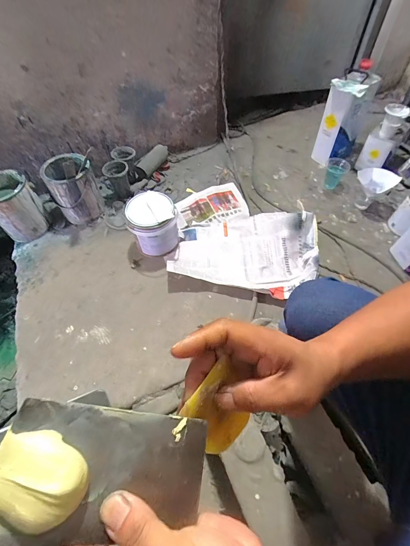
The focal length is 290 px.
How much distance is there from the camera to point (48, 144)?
1.07m

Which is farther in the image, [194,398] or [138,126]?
[138,126]

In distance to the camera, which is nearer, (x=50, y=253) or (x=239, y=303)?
(x=239, y=303)

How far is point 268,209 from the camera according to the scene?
3.705ft

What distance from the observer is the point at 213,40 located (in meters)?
0.96

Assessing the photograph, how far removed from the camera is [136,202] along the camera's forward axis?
90.9cm

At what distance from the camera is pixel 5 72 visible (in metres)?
0.87

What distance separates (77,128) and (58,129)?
0.220 feet

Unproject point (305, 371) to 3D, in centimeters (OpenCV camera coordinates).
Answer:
(7.9, 7.8, 22.4)

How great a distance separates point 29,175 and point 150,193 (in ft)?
1.91

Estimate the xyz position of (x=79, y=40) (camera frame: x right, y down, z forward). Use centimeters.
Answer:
(-38.8, -71.8, 87.9)

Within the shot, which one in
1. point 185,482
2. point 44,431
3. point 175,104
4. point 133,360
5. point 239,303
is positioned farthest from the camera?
point 175,104

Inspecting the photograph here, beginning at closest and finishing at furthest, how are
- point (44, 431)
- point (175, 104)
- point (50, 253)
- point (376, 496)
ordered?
point (44, 431), point (376, 496), point (50, 253), point (175, 104)

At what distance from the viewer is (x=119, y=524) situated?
0.17 m

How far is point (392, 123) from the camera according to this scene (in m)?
1.04

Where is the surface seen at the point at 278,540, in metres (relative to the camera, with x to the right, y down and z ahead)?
(0.145, 0.528, 0.562)

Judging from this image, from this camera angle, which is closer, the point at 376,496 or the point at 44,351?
the point at 376,496

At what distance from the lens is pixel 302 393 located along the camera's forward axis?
21.6 cm

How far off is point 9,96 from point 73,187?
13.30 inches

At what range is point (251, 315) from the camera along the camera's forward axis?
2.836 feet

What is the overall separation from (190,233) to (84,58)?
0.66 meters

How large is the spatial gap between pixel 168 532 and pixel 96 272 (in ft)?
2.92

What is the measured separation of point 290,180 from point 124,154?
690 mm
